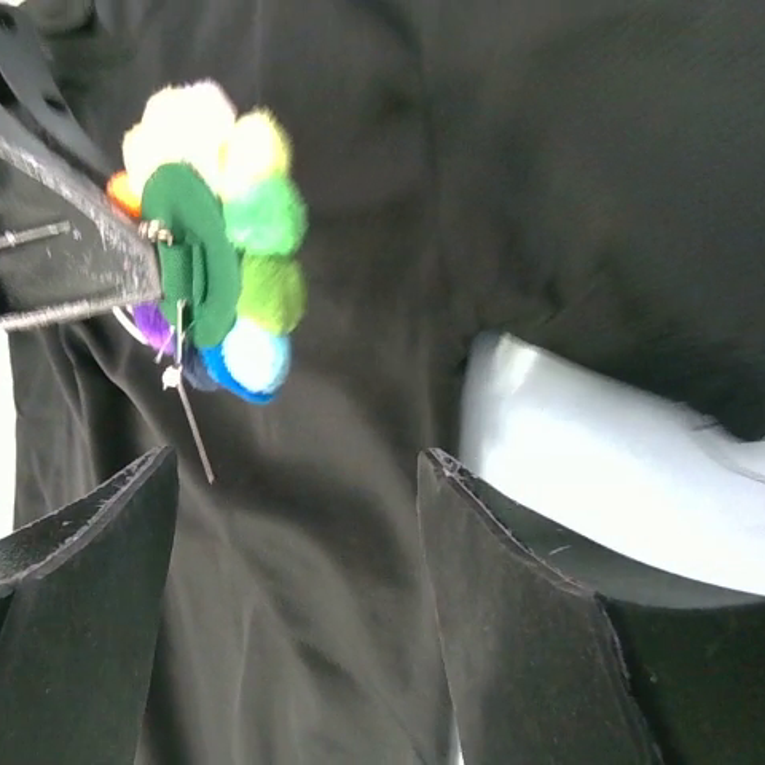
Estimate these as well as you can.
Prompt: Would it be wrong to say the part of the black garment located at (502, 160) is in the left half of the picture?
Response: Yes

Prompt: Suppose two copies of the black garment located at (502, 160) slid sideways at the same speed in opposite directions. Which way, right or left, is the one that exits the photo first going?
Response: Right

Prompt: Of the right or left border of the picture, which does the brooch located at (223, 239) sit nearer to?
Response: Left

